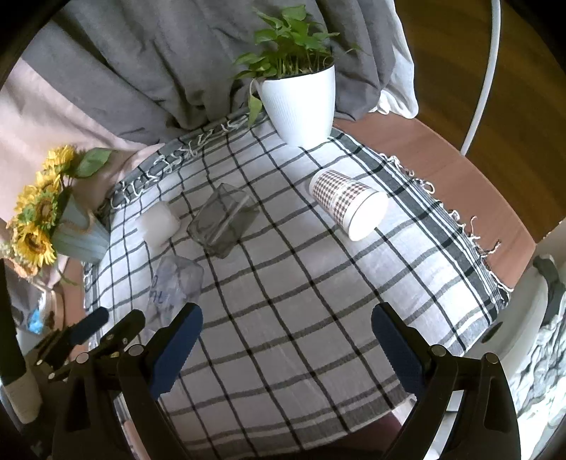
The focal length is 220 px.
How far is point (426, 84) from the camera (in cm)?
29.1
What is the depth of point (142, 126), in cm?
35.5
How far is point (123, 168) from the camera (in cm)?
42.1
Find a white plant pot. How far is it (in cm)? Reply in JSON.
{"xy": [299, 104], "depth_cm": 29.5}
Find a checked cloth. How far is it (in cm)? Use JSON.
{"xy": [287, 368], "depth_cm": 23.1}
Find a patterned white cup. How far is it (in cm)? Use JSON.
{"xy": [356, 206], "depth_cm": 23.5}
